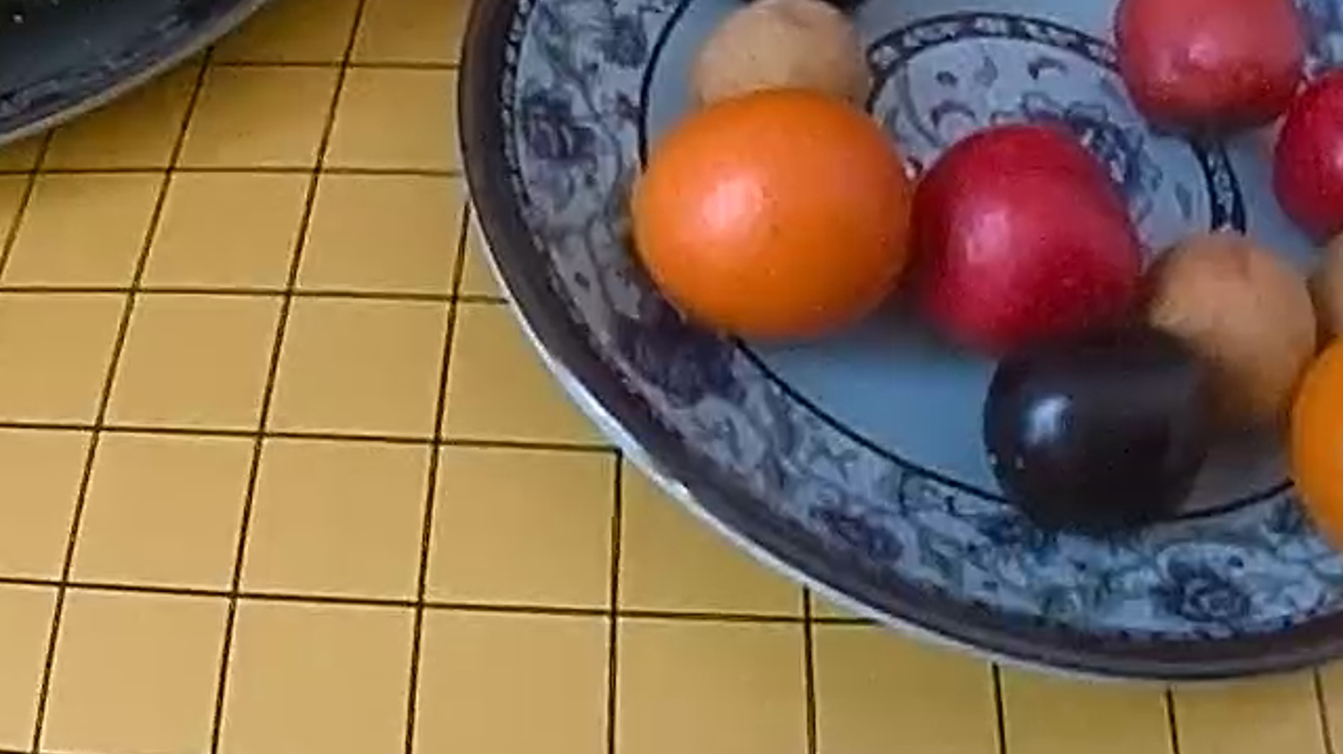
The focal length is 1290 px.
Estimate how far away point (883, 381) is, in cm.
16.7
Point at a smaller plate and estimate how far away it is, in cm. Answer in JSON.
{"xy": [57, 61], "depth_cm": 16.9}
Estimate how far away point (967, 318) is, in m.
0.155
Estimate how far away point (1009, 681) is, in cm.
15.7
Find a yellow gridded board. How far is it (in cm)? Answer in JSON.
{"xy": [11, 574], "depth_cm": 14.1}
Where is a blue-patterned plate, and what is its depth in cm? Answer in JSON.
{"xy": [839, 461], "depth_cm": 15.8}
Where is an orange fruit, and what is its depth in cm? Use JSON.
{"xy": [770, 204], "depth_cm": 14.3}
